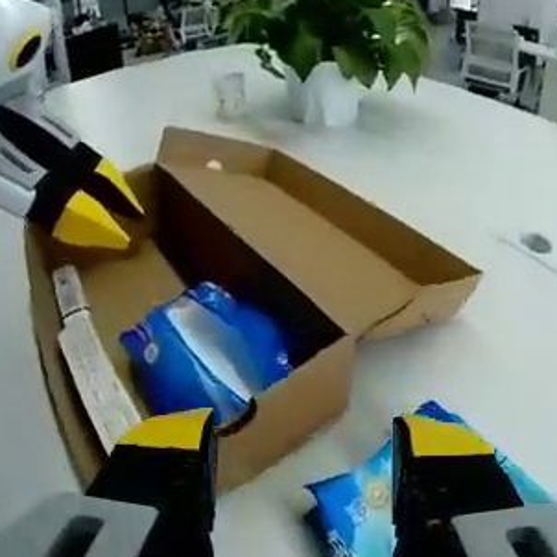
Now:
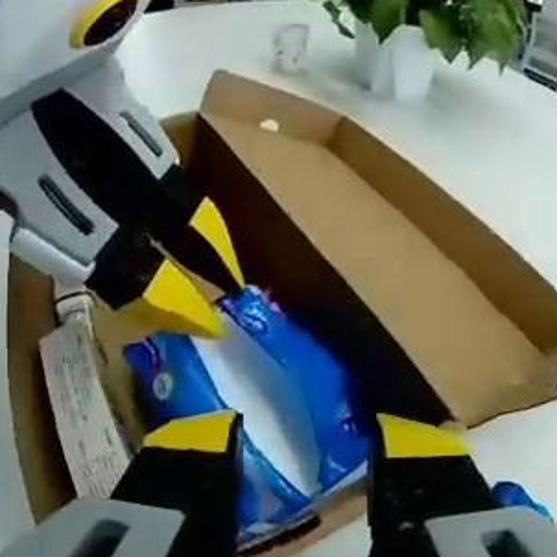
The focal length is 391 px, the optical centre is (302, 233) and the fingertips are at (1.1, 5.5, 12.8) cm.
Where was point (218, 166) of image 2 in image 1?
[177, 203]
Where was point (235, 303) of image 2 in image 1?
[197, 293]
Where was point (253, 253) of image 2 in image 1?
[209, 260]
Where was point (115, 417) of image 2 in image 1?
[118, 374]
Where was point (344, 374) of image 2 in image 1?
[277, 328]
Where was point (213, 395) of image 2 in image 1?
[186, 352]
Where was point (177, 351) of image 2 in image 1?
[160, 328]
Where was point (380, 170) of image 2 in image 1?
[305, 188]
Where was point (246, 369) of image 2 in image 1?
[208, 333]
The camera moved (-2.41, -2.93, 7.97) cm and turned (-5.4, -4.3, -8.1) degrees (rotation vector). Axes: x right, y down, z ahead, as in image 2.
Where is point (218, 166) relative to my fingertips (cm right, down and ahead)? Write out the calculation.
In image 1: (177, 203)
Lens distortion: too large to triangulate
Estimated depth ≈ 28.0 cm
Right of the camera ≈ -6.2 cm
Down from the camera ≈ -4.9 cm
Offset = (right, down, depth) − fingertips = (-6.2, -4.9, 28.0) − (1.1, 5.5, 12.8) = (-7.3, -10.4, 15.2) cm
Is that point where the fingertips would close? no
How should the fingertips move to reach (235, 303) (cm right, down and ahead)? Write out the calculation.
In image 1: (197, 293)
Lens distortion: small
Corrected for the turn = (197, 293) rotated by (5.4, 4.3, 8.1) degrees = (224, 242)
Disparity in y = 242 − 303 = -61 px
Pixels from centre = 242 − 233 = 9 px
Depth = (focal length × move down − pixels from centre × move ahead) ÷ disparity = (391 × (-2.93) − 9 × 7.97) ÷ (-61) = (-1145.63 − 71.73) ÷ (-61) = -1217.36 ÷ (-61) = 20.0 cm
Right of the camera = (x − centre x) × depth ÷ focal length = (235 − 302) × 20.0 ÷ 391 = -3.4 cm
Down from the camera = (y − centre y) × depth ÷ focal length = (303 − 233) × 20.0 ÷ 391 = 3.6 cm
Offset = (right, down, depth) − fingertips = (-3.4, 3.6, 20.0) − (1.1, 5.5, 12.8) = (-4.5, -1.9, 7.2) cm
Is that point where the fingertips would close? no
